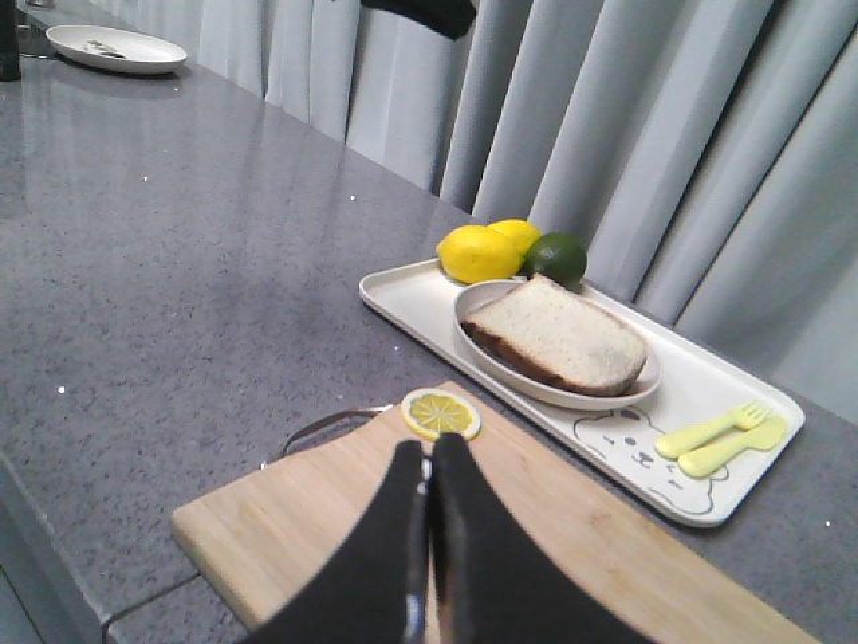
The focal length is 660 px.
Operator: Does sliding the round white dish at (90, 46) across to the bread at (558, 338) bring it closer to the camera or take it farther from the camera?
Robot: Closer
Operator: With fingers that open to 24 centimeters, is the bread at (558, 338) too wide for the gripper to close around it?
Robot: No
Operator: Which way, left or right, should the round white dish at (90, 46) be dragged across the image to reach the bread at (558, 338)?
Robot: Right
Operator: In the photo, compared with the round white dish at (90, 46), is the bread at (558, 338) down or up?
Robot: Down
